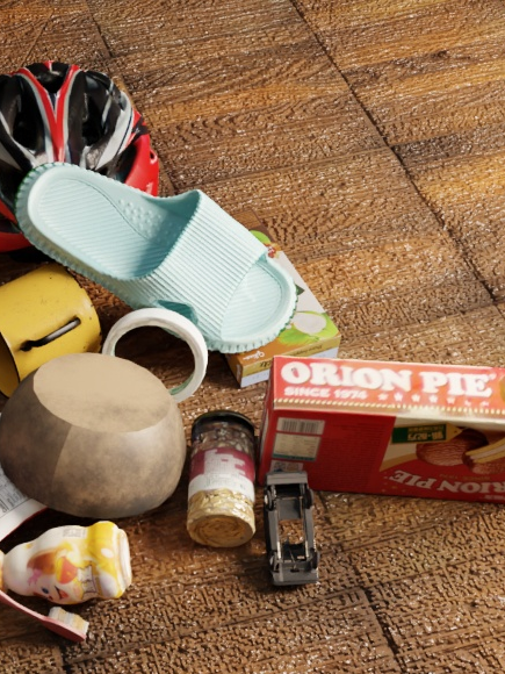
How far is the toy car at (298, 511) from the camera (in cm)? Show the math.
Endpoints: (287, 471), (294, 585)
Real size ≈ 9.3 cm
Size in the image = √((294 − 287)² + (585 − 471)²) = 114 px
Focal length ≈ 1070 px
Distance = focal length × real size / size in the image = 1070 × 9.3 / 114 = 87.3 cm
